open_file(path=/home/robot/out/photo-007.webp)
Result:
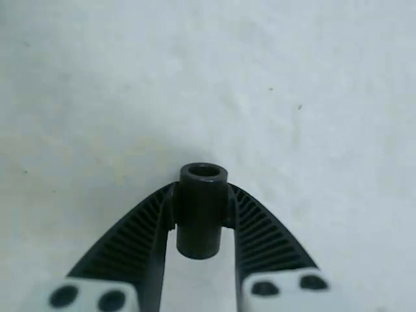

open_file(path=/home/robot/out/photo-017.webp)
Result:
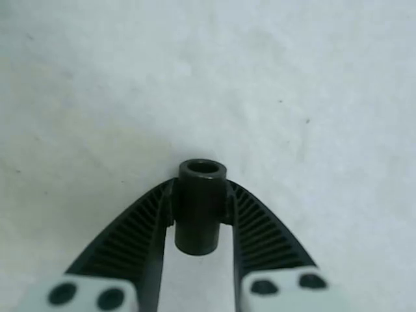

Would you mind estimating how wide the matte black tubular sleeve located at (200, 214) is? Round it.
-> 2 cm.
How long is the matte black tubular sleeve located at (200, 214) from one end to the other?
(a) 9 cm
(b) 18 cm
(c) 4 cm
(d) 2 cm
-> (c) 4 cm
